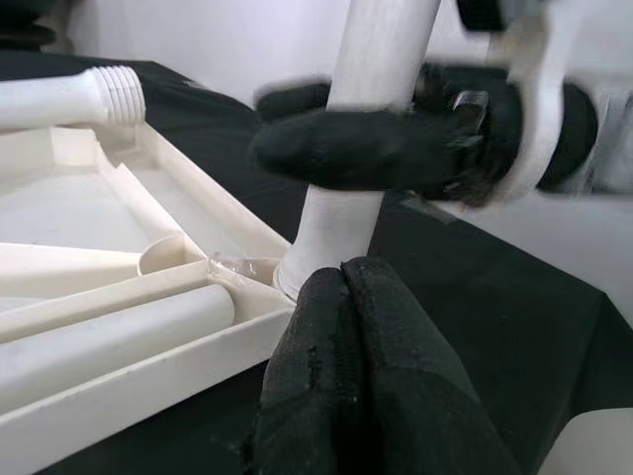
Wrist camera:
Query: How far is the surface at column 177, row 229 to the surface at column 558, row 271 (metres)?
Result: Roughly 0.351 m in a straight line.
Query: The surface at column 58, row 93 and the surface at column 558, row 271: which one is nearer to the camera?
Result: Going with the surface at column 58, row 93.
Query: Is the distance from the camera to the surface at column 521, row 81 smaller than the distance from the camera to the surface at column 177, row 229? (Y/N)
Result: Y
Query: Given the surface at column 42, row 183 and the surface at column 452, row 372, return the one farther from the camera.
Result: That would be the surface at column 42, row 183.
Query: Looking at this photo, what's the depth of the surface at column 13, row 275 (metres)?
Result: Maybe 0.214 m.
